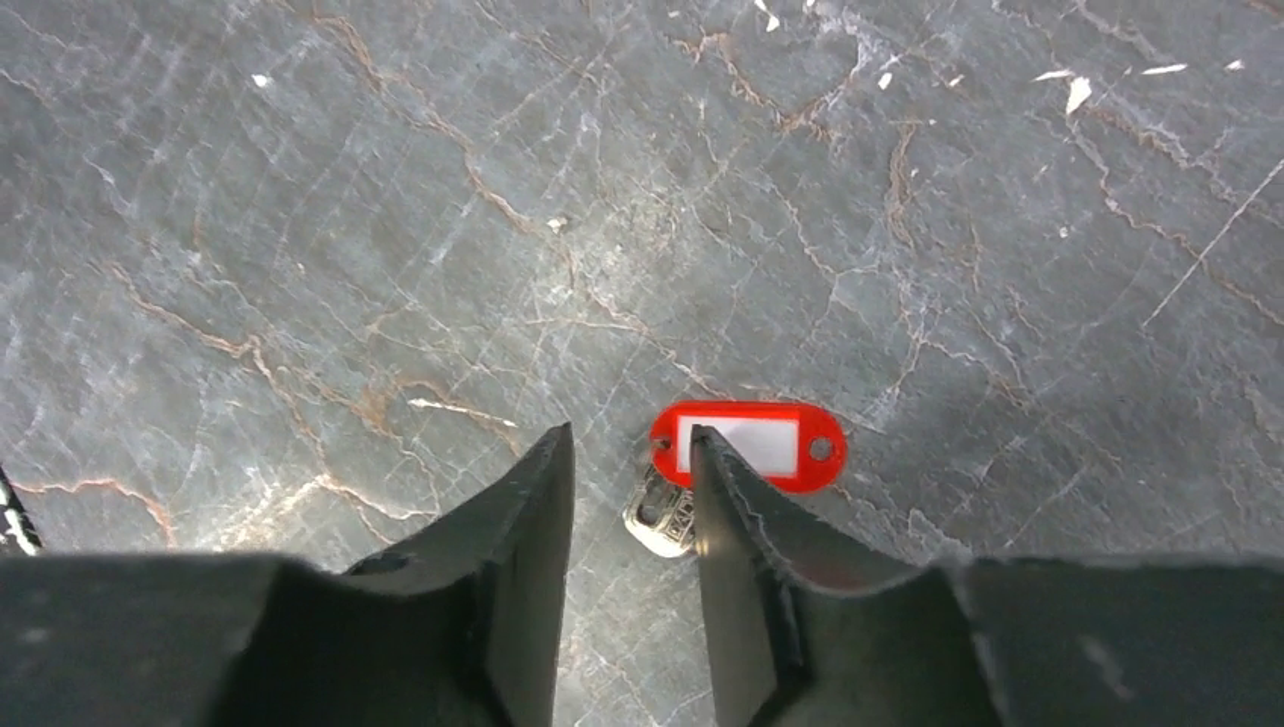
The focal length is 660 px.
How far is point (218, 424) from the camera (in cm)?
20.5
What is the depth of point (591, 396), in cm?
17.7
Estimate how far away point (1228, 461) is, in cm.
14.4
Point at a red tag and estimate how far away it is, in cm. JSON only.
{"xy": [786, 435], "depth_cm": 16.3}
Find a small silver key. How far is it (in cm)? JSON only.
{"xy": [662, 503], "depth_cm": 17.3}
